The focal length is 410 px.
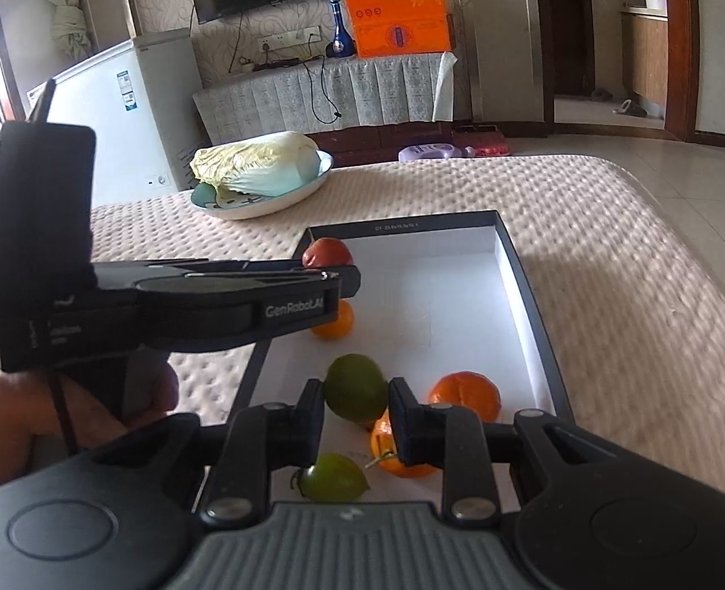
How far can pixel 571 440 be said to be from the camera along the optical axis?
0.08 metres

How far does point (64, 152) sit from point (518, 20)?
7.163 ft

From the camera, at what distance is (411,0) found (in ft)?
4.39

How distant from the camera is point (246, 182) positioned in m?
0.51

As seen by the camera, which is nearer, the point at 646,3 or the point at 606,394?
the point at 606,394

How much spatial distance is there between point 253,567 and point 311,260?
0.20 meters

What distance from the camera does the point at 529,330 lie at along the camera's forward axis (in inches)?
9.81

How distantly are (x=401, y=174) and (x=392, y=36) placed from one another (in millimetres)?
1301

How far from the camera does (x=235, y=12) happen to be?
1.74 metres

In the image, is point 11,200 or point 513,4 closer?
point 11,200

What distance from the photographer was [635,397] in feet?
0.70

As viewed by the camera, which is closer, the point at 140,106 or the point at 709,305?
the point at 709,305

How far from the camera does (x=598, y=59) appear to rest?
8.406 ft

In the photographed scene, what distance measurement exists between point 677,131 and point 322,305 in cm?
275.1

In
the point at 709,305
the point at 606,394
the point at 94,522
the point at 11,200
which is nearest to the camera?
the point at 94,522

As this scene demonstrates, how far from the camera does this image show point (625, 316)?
271 mm

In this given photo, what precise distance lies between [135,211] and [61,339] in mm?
625

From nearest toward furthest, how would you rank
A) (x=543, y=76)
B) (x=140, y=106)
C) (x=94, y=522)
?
(x=94, y=522), (x=140, y=106), (x=543, y=76)

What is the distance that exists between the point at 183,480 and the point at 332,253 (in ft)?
0.61

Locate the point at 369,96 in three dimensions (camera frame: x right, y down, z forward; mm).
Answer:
(35, -849, 1642)

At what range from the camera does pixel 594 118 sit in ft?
7.05

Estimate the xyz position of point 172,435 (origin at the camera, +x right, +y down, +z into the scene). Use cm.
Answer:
(-3.9, 2.9, 7.6)

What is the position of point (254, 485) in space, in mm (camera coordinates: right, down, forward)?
(-18, 32, 62)
